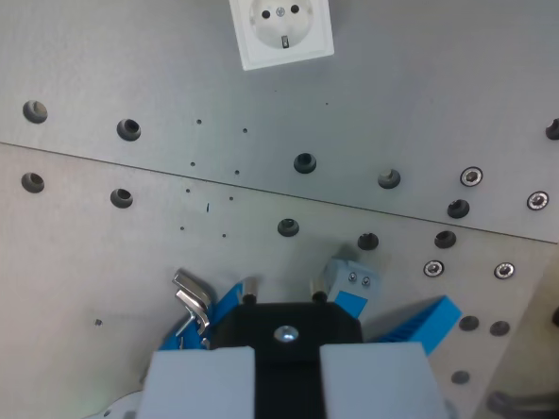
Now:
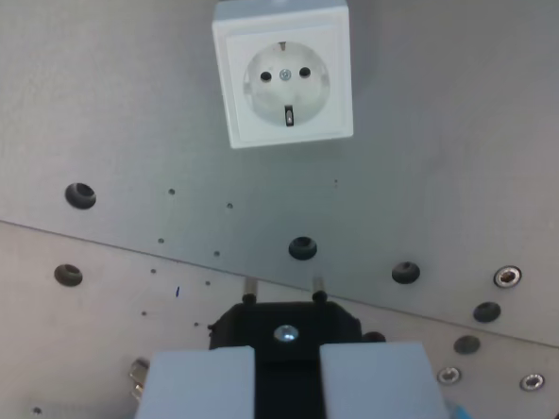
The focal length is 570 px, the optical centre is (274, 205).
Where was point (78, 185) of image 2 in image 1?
[127, 121]
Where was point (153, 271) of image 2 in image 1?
[187, 190]
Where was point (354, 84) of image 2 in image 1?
[334, 22]
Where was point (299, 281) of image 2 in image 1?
[305, 191]
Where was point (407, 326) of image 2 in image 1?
[395, 226]
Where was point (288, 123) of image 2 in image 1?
[284, 46]
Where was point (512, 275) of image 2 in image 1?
[475, 174]
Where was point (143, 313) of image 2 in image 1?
[182, 228]
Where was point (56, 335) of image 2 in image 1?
[112, 252]
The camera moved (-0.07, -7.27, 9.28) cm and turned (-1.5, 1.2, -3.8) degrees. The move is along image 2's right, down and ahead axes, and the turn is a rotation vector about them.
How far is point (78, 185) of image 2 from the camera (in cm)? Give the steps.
Same point in image 1: (127, 121)
Lens distortion: small
Corrected for the turn = (127, 121) rotated by (1.5, -1.2, 3.8) degrees = (120, 95)
Disparity in y = 95 - 185 = -90 px
Pixels from centre = 95 - 205 = -110 px
Depth = (focal length * move down - pixels from centre * move ahead) / disparity = (570 * (-7.27) - (-110) * 9.28) / (-90) = (-4143.9 - (-1020.8)) / (-90) = -3123.1 / (-90) = 34.7 cm
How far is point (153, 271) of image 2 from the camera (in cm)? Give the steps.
Same point in image 1: (187, 190)
Lens distortion: small
Corrected for the turn = (187, 190) rotated by (1.5, -1.2, 3.8) degrees = (176, 169)
Disparity in y = 169 - 271 = -102 px
Pixels from centre = 169 - 205 = -36 px
Depth = (focal length * move down - pixels from centre * move ahead) / disparity = (570 * (-7.27) - (-36) * 9.28) / (-102) = (-4143.9 - (-334.08)) / (-102) = -3809.82 / (-102) = 37.4 cm
